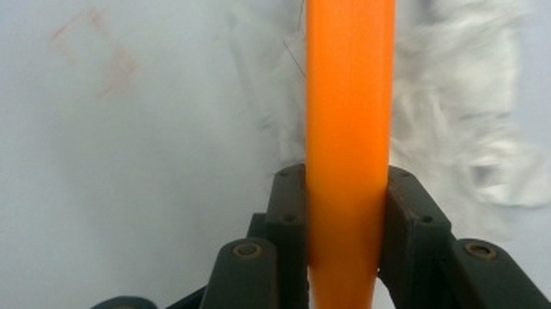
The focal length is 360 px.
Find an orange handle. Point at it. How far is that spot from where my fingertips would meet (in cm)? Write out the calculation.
Where the fingertips would meet: at (338, 195), depth ≈ 11.2 cm
Orange handle: at (350, 25), depth ≈ 8.2 cm
Forward = object depth − fingertip depth = 8.2 − 11.2 = -3.0 cm
Right of the fingertips ≈ 0.1 cm
Down from the fingertips ≈ -4.1 cm
Total distance = √(forward² + right² + down²) = √((-3.0)² + 0.1² + (-4.1)²) = 5.1 cm
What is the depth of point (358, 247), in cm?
9.3
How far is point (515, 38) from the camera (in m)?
0.179
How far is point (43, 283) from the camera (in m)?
0.170
